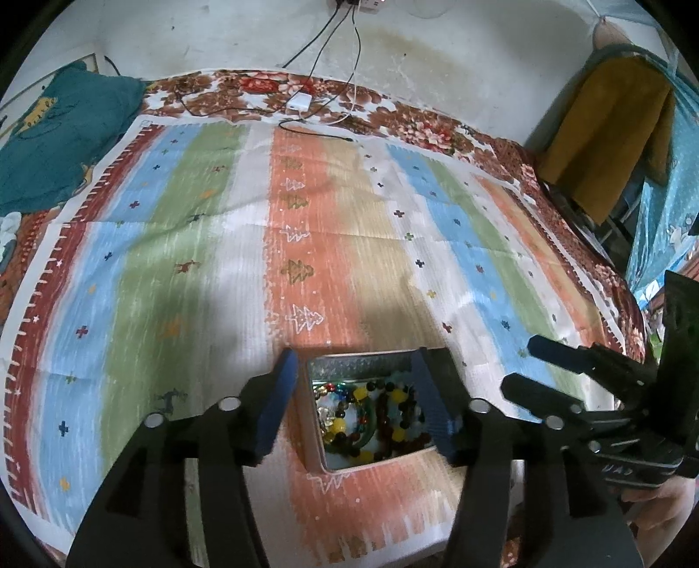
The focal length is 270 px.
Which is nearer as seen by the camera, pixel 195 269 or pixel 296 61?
pixel 195 269

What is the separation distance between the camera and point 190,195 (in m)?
0.352

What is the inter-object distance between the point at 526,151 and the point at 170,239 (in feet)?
4.773

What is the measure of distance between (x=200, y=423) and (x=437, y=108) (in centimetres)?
127.0

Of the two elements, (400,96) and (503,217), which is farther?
(400,96)

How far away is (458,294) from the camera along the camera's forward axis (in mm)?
400

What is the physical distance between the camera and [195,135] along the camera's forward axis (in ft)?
1.515

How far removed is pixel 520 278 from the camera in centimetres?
50.2

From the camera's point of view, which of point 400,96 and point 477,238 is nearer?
point 477,238

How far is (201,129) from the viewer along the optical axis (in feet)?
1.582

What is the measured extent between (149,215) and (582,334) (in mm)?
896

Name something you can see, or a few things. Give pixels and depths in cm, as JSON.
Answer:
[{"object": "tin", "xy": [316, 441], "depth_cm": 16.4}]

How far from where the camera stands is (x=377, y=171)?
57.0cm

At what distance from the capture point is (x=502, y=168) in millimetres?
947

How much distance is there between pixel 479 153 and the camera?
0.922 metres

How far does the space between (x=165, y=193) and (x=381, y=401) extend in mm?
435

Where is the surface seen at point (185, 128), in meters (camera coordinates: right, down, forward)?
(-0.409, -0.389, 0.473)

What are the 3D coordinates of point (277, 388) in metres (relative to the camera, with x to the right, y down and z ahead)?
(-0.028, 0.037, 0.091)
